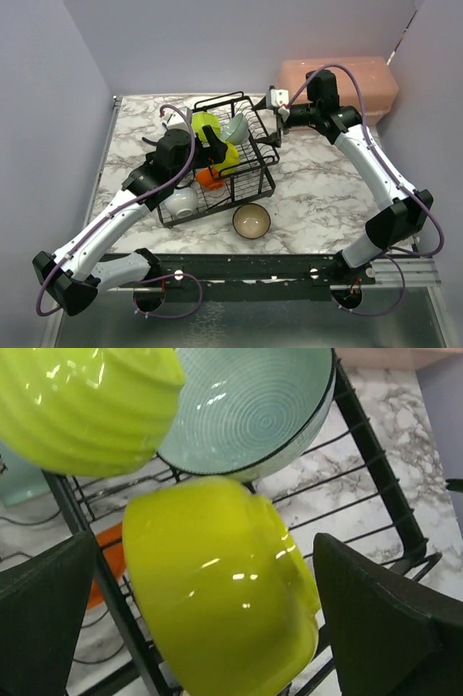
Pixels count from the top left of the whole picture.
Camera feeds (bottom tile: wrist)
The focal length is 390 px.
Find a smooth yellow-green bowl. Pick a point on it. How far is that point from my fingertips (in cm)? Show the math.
Where the fingertips would meet: at (203, 541), depth ≈ 14.9 cm
Smooth yellow-green bowl: at (218, 591), depth ≈ 14.4 cm
Ahead = object depth - fingertip depth = 14.4 - 14.9 = -0.5 cm
Right of the fingertips ≈ 0.6 cm
Down from the fingertips ≈ 1.8 cm
Distance = √(ahead² + right² + down²) = √((-0.5)² + 0.6² + 1.8²) = 2.0 cm
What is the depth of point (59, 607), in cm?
11.4
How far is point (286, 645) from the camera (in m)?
0.155
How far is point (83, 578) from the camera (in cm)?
13.3
